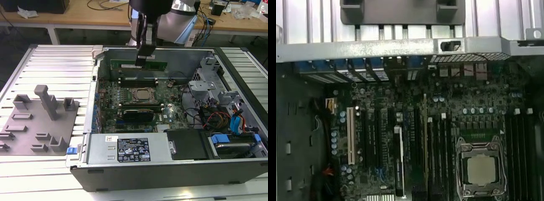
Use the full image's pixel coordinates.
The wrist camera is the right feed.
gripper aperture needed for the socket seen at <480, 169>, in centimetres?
8
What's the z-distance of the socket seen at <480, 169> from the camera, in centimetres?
38
